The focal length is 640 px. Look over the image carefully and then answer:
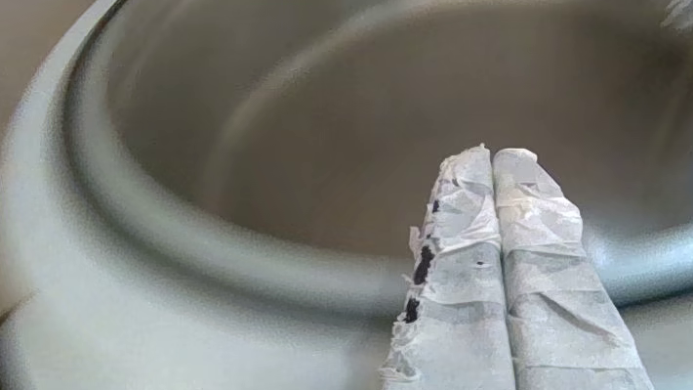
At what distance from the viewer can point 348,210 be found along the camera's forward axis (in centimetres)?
32.2

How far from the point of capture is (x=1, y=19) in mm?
365

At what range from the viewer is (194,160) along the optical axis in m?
0.312

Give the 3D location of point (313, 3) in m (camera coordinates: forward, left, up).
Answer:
(0.351, 0.016, 0.103)

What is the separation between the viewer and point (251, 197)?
1.051ft

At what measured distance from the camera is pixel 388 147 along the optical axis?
0.339 m

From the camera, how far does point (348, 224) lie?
0.317 m

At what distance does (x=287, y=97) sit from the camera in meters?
0.351

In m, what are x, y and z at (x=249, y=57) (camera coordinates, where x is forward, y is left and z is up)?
(0.341, 0.049, 0.071)

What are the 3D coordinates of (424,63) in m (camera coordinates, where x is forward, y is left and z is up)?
(0.352, -0.044, 0.073)

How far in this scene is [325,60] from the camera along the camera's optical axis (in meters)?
0.358

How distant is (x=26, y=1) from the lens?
1.205 feet
